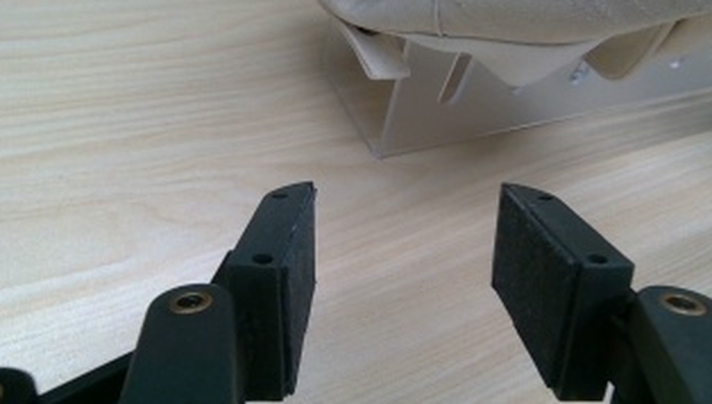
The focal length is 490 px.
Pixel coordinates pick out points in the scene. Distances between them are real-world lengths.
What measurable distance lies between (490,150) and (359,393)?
0.458 ft

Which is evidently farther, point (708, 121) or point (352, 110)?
point (708, 121)

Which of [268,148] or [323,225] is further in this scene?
[268,148]

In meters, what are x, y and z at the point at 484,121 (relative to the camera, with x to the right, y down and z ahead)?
(0.062, -0.038, 0.236)

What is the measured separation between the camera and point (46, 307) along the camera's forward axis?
0.523 ft

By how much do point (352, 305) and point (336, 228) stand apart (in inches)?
1.37

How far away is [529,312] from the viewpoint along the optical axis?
9.6cm

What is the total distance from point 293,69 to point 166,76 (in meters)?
0.06

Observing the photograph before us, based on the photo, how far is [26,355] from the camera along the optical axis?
0.15m

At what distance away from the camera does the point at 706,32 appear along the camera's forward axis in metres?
0.15

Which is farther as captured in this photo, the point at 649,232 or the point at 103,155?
the point at 649,232

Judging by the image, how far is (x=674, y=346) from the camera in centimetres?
6.1

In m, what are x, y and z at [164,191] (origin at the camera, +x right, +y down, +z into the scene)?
(-0.075, -0.004, 0.196)

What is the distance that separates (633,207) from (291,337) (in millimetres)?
212

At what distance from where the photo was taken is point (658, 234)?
22.6 cm

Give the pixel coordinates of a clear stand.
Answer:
(574, 98)

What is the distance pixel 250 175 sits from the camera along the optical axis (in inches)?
8.20

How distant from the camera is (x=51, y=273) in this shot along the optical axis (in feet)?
0.55
